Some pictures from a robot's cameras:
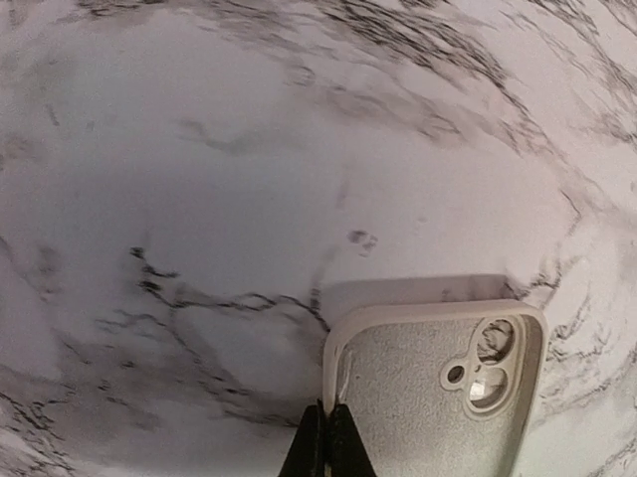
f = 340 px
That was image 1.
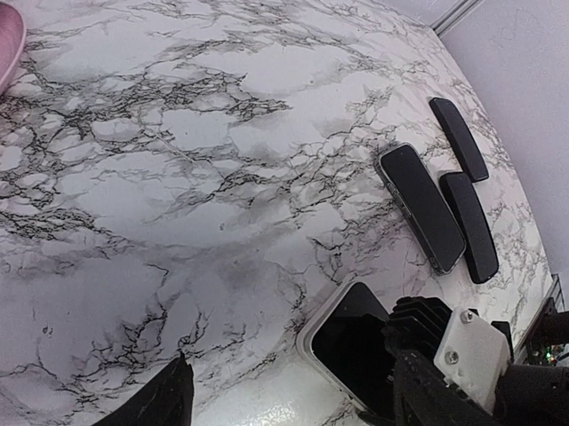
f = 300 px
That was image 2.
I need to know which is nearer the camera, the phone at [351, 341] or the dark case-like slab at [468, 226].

The phone.

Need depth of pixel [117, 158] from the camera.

19.4 centimeters.

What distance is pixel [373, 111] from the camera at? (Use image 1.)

9.3 centimeters.

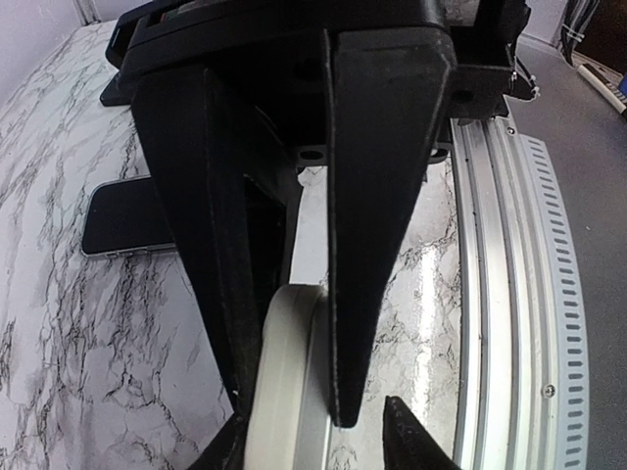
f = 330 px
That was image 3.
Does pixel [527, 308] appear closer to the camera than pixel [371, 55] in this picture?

Nope.

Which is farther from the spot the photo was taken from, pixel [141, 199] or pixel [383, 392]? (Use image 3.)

Pixel [141, 199].

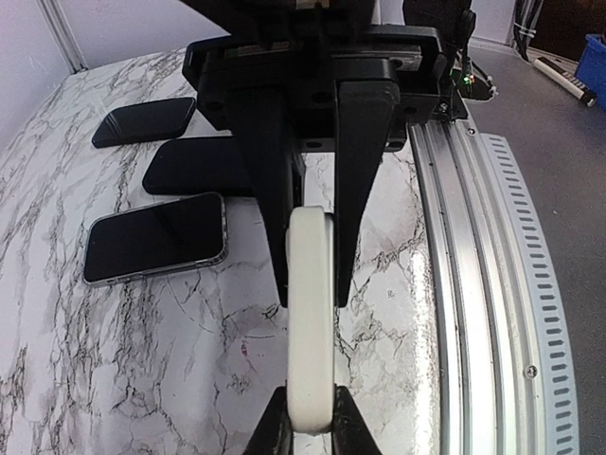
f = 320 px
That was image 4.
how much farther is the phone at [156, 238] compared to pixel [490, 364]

6.2 centimeters.

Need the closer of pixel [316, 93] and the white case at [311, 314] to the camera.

The white case at [311, 314].

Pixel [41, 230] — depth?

29.8 centimeters.

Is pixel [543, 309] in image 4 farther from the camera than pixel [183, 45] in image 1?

Yep.

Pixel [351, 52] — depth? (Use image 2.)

37.3 centimeters.

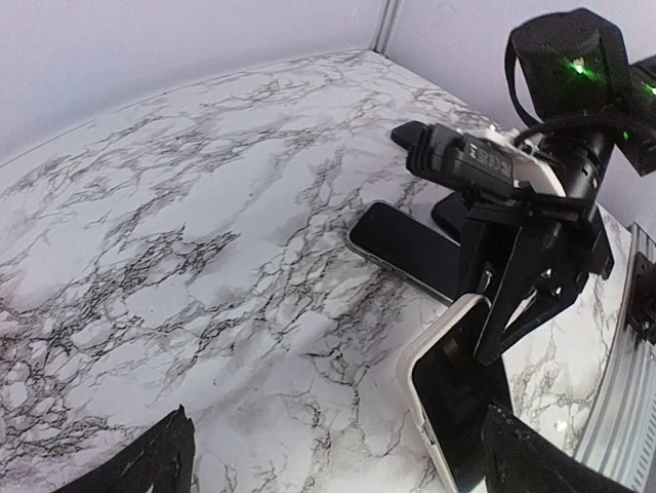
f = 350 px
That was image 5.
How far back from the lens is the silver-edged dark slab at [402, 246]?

33.8 centimeters.

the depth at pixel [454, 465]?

18.1 centimeters.

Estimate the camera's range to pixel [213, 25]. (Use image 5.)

46.6 centimeters.

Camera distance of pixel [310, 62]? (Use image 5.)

60.7 centimeters.

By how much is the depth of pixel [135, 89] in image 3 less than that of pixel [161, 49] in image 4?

52.2 centimeters.

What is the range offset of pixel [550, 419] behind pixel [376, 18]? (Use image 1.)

2.4 centimeters.

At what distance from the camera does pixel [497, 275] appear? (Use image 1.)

10.3 centimeters.

